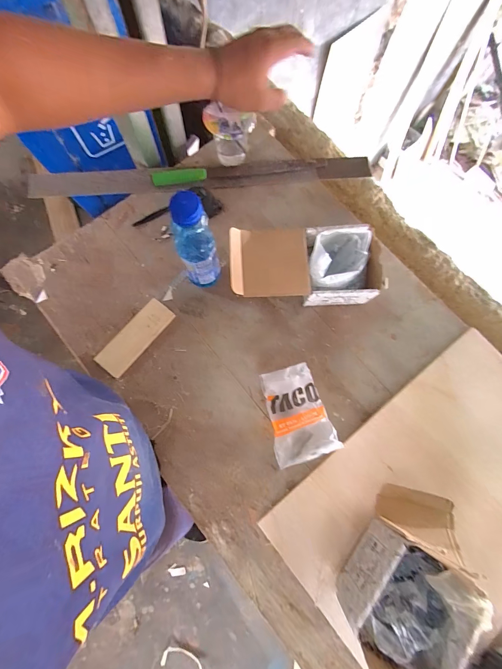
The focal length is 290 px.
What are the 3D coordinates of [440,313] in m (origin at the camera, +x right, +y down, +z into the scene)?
(0.362, -0.040, 0.557)

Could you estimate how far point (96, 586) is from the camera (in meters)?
0.225

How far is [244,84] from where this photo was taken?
34.3cm

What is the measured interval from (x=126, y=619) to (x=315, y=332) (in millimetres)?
1348

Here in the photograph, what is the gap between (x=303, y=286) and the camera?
1.608 ft

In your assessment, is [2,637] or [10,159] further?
[10,159]

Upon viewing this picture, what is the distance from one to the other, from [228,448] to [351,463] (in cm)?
21.2

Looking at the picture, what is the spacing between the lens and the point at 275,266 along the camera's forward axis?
1.622 feet

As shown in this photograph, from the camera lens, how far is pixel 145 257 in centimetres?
57.3

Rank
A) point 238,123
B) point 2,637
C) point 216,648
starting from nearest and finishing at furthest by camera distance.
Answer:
point 2,637, point 238,123, point 216,648

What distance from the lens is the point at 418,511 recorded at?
1.531 ft

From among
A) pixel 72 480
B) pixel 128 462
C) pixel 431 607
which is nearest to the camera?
pixel 72 480

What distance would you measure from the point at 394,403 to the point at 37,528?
0.511 meters

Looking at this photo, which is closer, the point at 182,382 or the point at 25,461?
the point at 25,461

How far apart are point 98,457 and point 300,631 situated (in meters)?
0.425

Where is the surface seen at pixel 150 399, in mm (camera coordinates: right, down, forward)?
(-176, 114, 513)

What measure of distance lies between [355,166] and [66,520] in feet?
2.411

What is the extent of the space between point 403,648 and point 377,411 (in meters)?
0.300

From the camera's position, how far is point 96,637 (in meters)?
1.075

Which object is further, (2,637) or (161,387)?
(161,387)

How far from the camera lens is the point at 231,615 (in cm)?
112.3

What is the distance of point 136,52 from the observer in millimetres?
298

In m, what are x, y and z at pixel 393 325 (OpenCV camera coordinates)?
(0.273, -0.018, 0.559)
